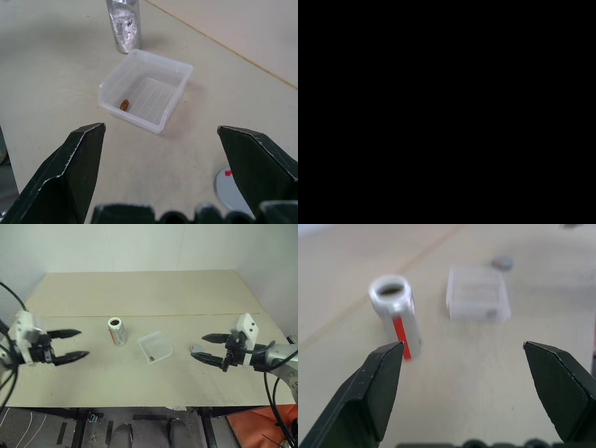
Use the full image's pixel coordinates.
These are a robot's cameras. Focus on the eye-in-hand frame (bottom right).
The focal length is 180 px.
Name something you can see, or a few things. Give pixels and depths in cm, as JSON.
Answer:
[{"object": "jar", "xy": [396, 313], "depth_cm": 19.4}]

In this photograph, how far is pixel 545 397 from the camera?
83 mm

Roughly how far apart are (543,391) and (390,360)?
0.071 metres

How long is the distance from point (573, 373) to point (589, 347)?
0.281 meters

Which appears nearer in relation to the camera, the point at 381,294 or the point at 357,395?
the point at 357,395

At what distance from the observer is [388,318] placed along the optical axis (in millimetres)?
199

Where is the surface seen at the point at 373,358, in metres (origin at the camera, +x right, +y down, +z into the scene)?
(-0.029, 0.009, 0.073)

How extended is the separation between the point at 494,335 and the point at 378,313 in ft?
0.602

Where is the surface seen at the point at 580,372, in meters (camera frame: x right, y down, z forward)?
(0.049, 0.013, 0.067)

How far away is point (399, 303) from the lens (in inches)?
7.56

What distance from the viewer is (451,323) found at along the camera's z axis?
317mm

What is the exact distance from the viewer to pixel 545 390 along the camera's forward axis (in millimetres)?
83

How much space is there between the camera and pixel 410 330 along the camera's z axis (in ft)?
0.743

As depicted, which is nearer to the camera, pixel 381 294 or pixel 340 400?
pixel 340 400

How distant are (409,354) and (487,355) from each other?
0.115 metres

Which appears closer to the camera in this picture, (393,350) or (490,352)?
(393,350)

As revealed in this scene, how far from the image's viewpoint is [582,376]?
65 mm

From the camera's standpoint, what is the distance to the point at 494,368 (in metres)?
0.259
